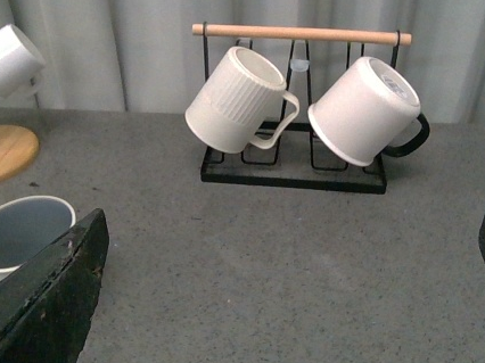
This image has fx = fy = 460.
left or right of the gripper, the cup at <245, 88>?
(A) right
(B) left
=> B
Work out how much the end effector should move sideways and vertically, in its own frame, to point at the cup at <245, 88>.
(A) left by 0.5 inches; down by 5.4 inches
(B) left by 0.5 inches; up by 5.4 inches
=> A
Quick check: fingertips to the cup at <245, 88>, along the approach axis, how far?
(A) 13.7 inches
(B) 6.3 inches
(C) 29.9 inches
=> A
